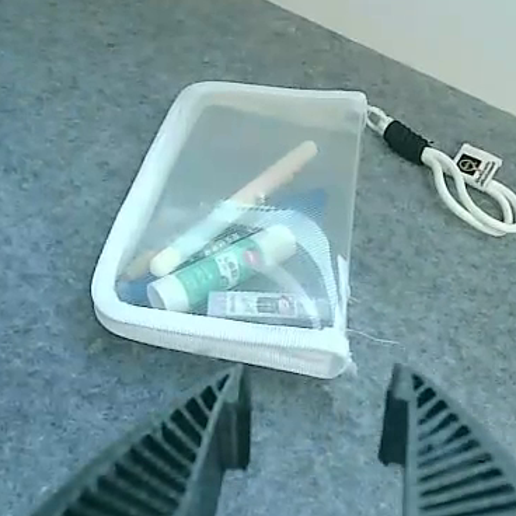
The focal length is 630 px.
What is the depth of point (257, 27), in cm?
53.1
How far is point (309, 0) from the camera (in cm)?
54.6
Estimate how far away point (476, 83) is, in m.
0.507
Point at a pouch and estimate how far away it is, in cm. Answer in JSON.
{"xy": [241, 136], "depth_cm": 42.6}
